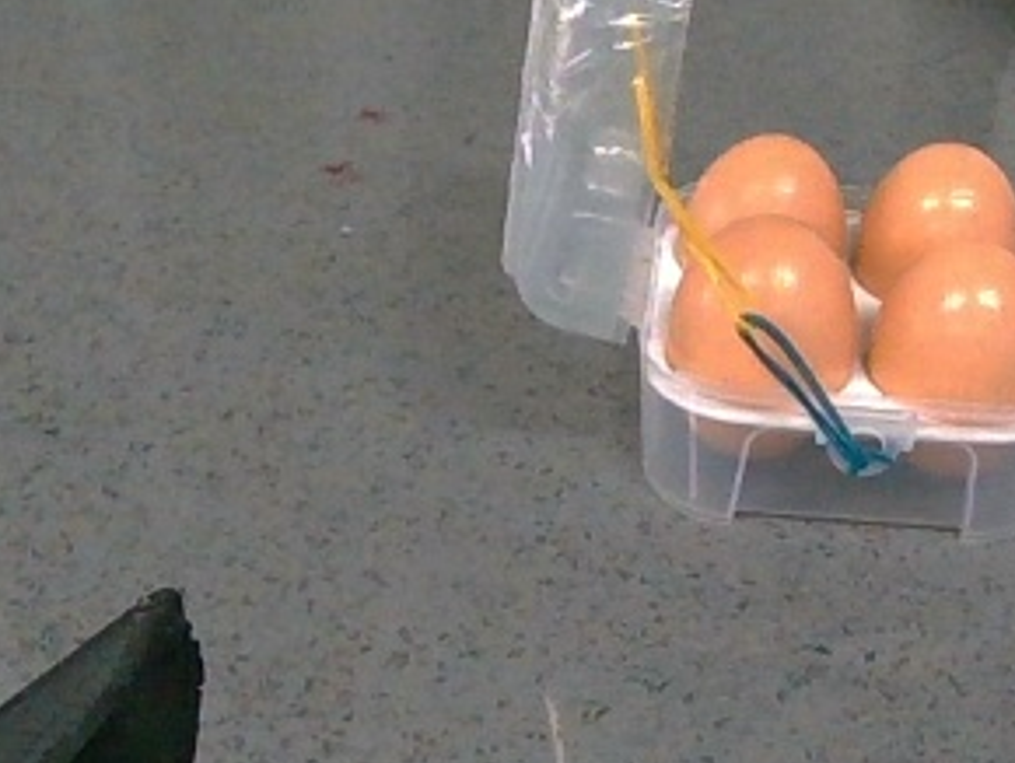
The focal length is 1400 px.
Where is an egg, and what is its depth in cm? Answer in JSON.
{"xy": [943, 197], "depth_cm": 33.0}
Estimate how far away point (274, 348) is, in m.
0.364
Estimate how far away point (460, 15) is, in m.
0.588
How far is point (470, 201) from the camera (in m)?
0.439
